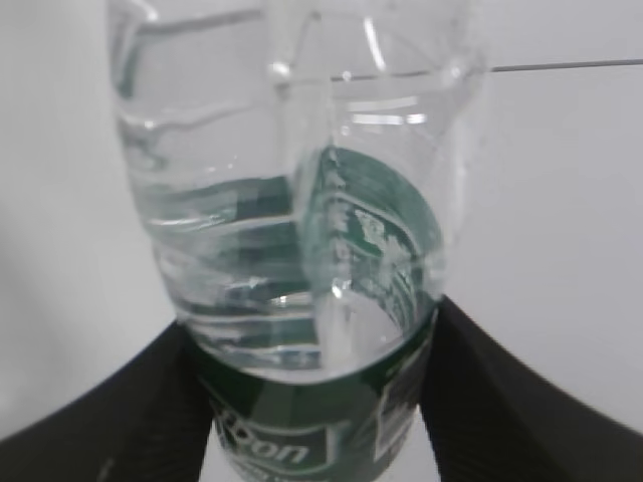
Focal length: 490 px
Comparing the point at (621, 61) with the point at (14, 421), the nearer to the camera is the point at (14, 421).
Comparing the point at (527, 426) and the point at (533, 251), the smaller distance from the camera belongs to the point at (527, 426).
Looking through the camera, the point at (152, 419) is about 7.2 cm away.
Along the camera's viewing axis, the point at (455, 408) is 9.1 cm out.
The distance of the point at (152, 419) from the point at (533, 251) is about 28.9 cm.
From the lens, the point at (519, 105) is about 33.3 cm away.
